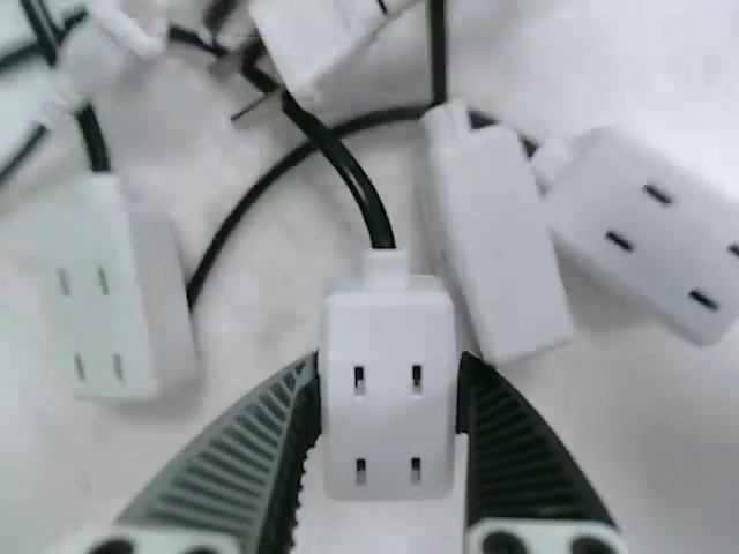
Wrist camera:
Would you say the white outlet block @ [387, 409] lies more than 0.07 m from where the camera is? Return a boolean.
Answer: true
Depth reading at the loose white plug @ [306, 47]?
Answer: Measured from the camera, the loose white plug @ [306, 47] is 0.108 m away.
Where along the depth axis is the spot at [159, 511], counting from the camera?
Answer: The distance from the camera to the spot at [159, 511] comes out to 0.082 m.
What distance separates the spot at [91, 463] from the camera?
Answer: The estimated depth of the spot at [91, 463] from the camera is 0.156 m.
What is the distance between the camera and the spot at [240, 438]?
Answer: The spot at [240, 438] has a depth from the camera of 0.098 m.
I'd like to know the distance between the white outlet block @ [387, 409] and the loose white plug @ [306, 47].
Answer: Measured in 3D, the distance from the white outlet block @ [387, 409] to the loose white plug @ [306, 47] is 0.076 m.
Tell me the distance from the camera to the spot at [299, 73].
Answer: Relative to the camera, the spot at [299, 73] sits at a depth of 0.109 m.
